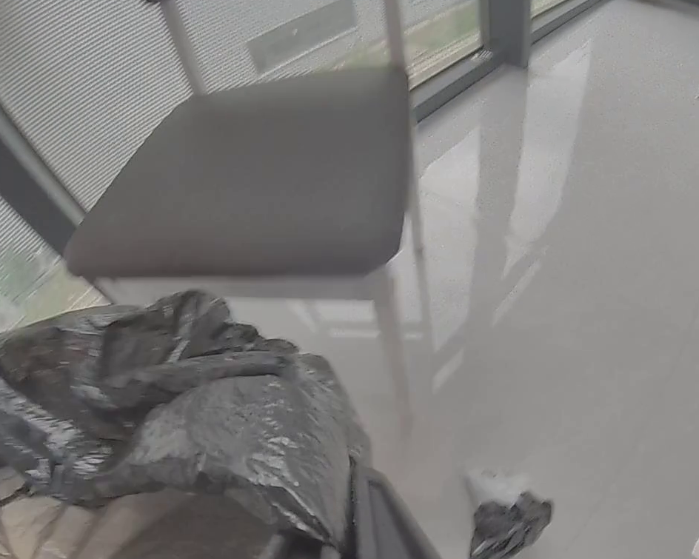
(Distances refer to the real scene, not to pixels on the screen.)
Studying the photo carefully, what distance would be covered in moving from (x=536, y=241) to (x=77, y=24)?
99.9 cm

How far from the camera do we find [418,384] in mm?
659

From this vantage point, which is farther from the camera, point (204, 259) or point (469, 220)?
point (469, 220)

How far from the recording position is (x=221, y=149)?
0.406m

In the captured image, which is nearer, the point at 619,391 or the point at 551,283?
the point at 619,391

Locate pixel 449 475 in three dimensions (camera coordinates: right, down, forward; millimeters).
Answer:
(157, 308, 555)

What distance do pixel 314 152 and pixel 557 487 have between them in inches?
23.05

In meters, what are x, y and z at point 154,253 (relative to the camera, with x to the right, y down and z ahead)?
(-0.177, -0.023, 0.325)

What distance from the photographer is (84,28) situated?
0.512 meters

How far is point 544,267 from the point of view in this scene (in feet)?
2.449

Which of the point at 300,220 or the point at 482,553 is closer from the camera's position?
the point at 300,220

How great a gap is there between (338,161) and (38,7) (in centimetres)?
61.8

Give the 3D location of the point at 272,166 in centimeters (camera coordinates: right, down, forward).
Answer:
(-7.5, -11.0, 36.2)

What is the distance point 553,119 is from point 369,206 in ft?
3.501

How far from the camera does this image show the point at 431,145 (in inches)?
42.13

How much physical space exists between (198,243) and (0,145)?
39.9 cm

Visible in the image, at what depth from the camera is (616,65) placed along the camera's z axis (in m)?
1.218

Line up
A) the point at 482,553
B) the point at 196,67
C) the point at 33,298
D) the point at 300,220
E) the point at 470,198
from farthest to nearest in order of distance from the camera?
the point at 470,198, the point at 33,298, the point at 196,67, the point at 482,553, the point at 300,220

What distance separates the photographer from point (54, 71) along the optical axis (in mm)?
516

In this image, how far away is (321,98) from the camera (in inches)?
17.35

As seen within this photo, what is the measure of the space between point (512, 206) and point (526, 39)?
808 mm

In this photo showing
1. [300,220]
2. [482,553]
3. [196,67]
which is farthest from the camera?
[196,67]

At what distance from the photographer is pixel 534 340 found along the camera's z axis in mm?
660
